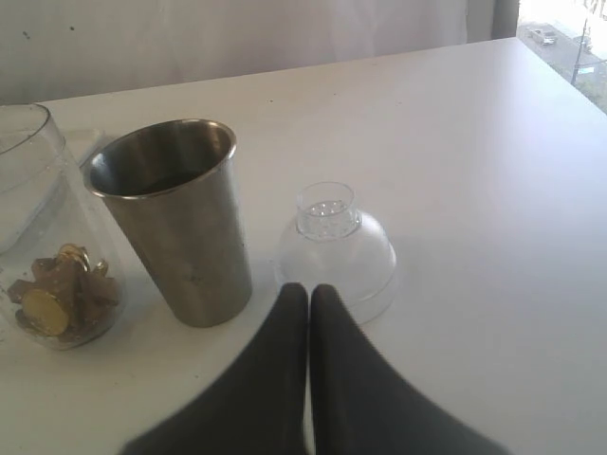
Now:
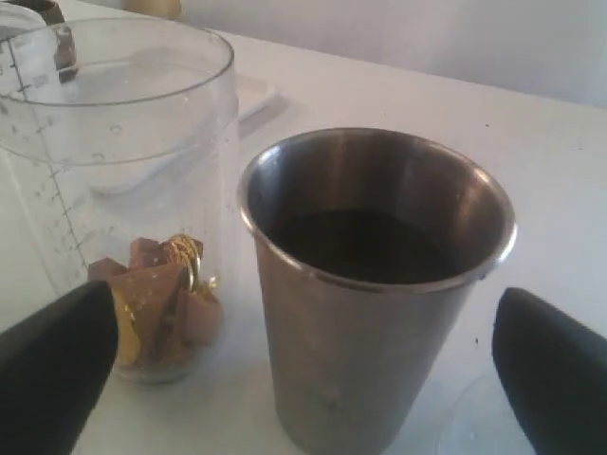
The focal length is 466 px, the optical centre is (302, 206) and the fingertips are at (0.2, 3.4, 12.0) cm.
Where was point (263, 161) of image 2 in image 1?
[94, 163]
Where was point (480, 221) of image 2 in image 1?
[224, 146]
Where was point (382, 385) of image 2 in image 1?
[212, 250]
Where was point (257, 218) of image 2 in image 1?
[104, 191]
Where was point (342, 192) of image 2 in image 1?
[153, 170]
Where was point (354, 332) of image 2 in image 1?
[178, 221]
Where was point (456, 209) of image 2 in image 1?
[213, 148]
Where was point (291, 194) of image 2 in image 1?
[122, 179]
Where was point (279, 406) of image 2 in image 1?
[174, 310]
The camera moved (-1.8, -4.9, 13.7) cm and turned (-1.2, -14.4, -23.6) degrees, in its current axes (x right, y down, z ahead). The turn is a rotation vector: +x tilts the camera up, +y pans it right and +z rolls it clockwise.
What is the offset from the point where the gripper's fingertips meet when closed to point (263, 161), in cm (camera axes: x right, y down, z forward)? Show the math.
In image 1: (94, 163)
Lens distortion: small
Corrected for the turn = (94, 163) rotated by (1.2, 14.4, 23.6) degrees = (253, 105)
Parallax in y = 105 - 161 = -56 px
Pixels from centre = 105 - 206 = -101 px
Depth = (focal length · move down - pixels from centre · move ahead) / parallax = (466 · (-4.9) - (-101) · 13.7) / (-56) = (-2283.4 - (-1383.7)) / (-56) = -899.7 / (-56) = 16.1 cm
Right of the camera = (x - centre x) · depth / focal length = (263 - 302) · 16.1 / 466 = -1.3 cm
Down from the camera = (y - centre y) · depth / focal length = (161 - 206) · 16.1 / 466 = -1.6 cm
From the fingertips = (right, down, depth) - fingertips = (-1.3, -1.6, 16.1) - (0.2, 3.4, 12.0) = (-1.5, -5.0, 4.1) cm
Would closing now pinch that exact spot? no
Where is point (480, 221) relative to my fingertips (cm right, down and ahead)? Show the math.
In image 1: (224, 146)
Lens distortion: small
Corrected for the turn = (224, 146) rotated by (1.2, 14.4, 23.6) degrees = (371, 134)
Parallax in x = 371 - 480 = -109 px
Pixels from centre = 371 - 302 = 69 px
Depth = (focal length · move right - pixels from centre · move ahead) / parallax = (466 · (-1.8) - 69 · 13.7) / (-109) = (-838.8 - 945.3) / (-109) = -1784.1 / (-109) = 16.4 cm
Right of the camera = (x - centre x) · depth / focal length = (480 - 302) · 16.4 / 466 = 6.3 cm
Down from the camera = (y - centre y) · depth / focal length = (221 - 206) · 16.4 / 466 = 0.5 cm
From the fingertips = (right, down, depth) - fingertips = (6.3, 0.5, 16.4) - (0.2, 3.4, 12.0) = (6.1, -2.9, 4.4) cm
Would closing now pinch that exact spot? no
